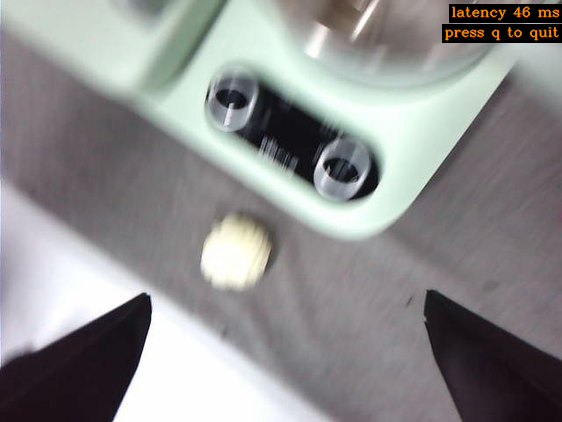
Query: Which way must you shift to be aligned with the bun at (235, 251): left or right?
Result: Left.
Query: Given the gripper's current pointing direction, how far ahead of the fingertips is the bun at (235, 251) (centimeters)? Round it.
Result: 18 centimeters.
